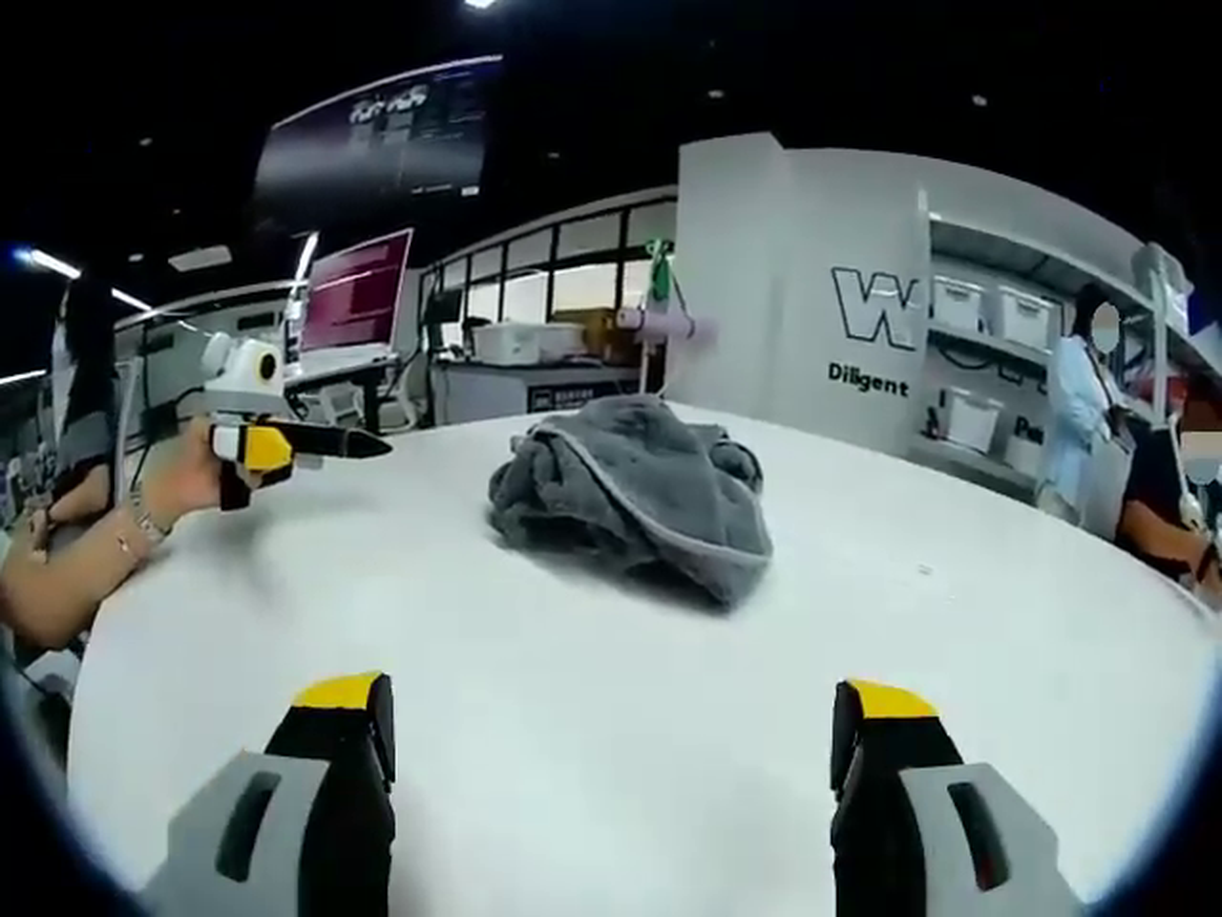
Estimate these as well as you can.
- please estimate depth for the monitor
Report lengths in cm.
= 61.3
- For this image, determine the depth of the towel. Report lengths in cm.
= 26.6
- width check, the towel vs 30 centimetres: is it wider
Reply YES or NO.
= NO
